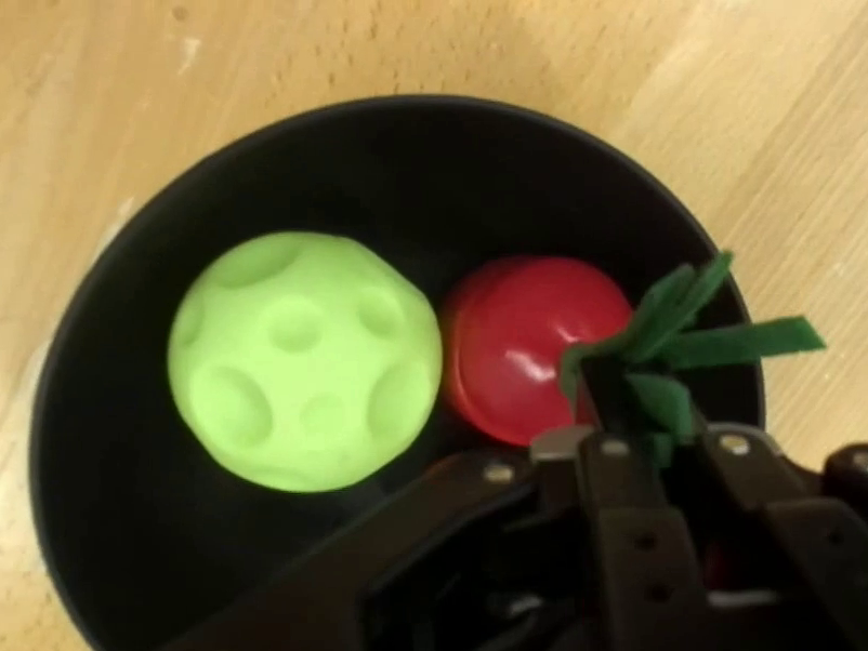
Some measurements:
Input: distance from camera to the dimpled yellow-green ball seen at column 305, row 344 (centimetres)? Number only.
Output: 17.2
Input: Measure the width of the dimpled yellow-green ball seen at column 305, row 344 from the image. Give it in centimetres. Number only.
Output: 6.1
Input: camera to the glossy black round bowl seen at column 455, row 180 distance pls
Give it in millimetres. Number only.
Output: 199
